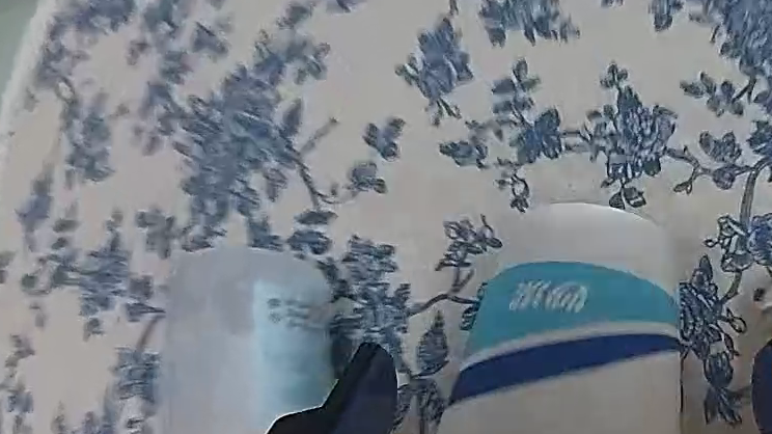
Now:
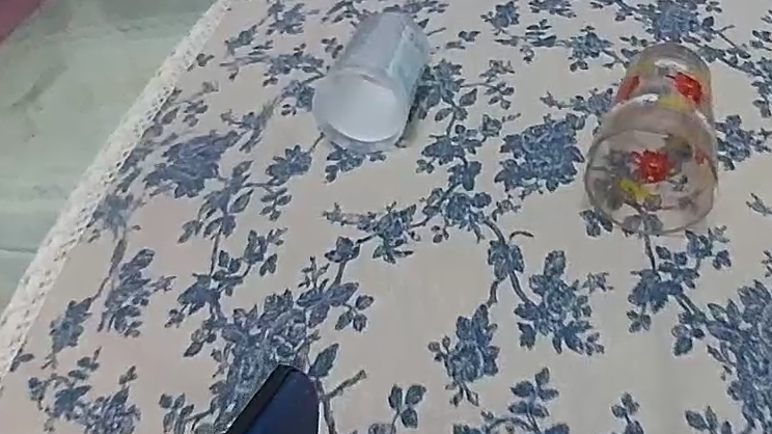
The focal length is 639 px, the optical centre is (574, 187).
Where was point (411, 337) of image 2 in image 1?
out of view
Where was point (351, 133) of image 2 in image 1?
out of view
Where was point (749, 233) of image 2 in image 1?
out of view
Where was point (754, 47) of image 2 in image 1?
out of view
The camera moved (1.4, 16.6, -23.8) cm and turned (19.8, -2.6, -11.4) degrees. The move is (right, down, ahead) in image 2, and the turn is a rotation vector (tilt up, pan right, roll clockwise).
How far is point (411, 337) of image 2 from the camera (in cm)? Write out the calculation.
Same point in image 1: out of view, so can't triangulate
Estimated depth ~ 27.6 cm
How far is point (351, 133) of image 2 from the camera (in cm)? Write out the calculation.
Same point in image 1: out of view, so can't triangulate
Estimated depth ~ 37.5 cm
